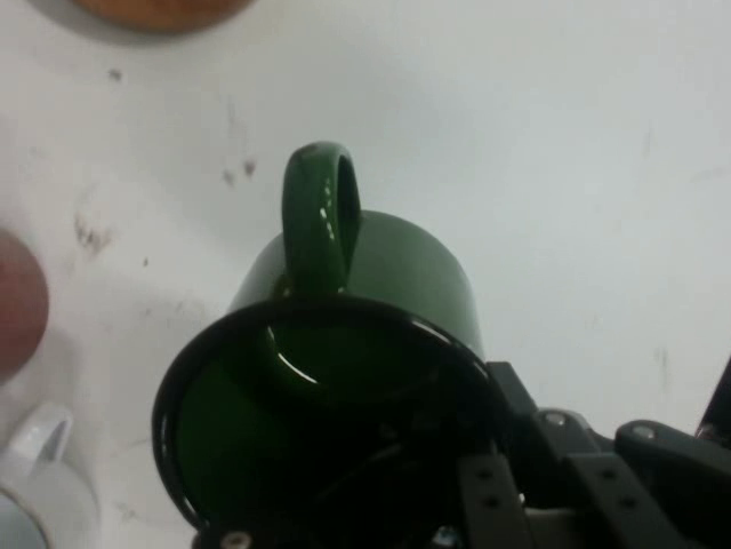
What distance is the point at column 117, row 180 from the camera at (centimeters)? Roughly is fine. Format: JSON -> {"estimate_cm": 36}
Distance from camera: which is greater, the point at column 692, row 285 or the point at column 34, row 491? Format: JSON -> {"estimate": "point at column 692, row 285"}
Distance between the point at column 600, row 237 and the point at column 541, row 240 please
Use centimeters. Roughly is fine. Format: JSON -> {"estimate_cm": 3}
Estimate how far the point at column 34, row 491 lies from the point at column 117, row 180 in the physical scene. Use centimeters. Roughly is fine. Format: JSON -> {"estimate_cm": 15}
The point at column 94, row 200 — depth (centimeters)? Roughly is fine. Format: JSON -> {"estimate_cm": 36}
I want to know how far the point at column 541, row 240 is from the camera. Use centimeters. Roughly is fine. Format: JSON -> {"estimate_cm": 38}
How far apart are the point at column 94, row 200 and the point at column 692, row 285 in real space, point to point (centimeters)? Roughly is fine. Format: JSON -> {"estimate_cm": 33}
